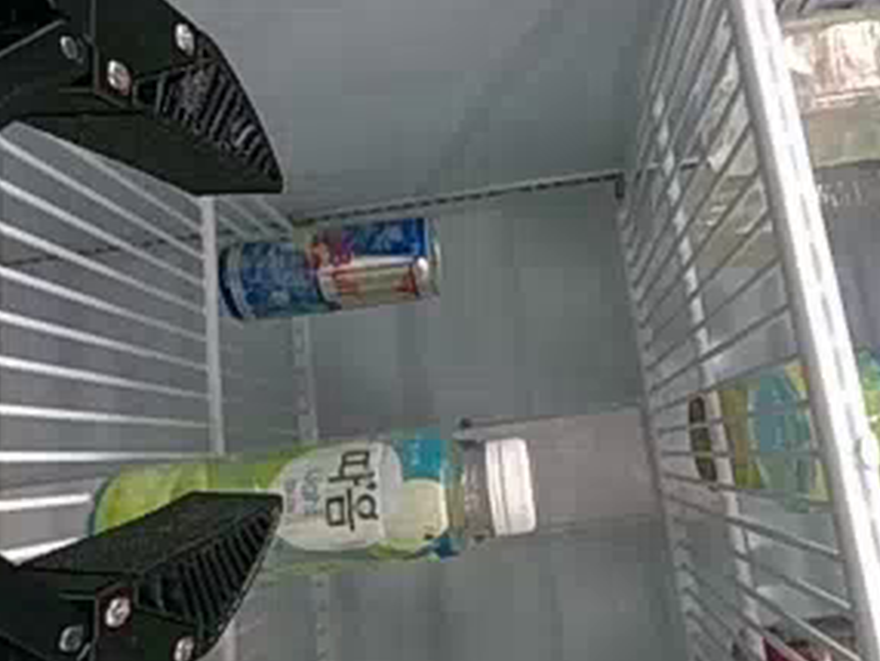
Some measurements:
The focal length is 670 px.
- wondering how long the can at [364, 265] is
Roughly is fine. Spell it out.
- Thirteen centimetres
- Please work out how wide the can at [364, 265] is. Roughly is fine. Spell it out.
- Five centimetres
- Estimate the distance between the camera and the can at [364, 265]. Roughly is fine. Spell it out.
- Forty-one centimetres
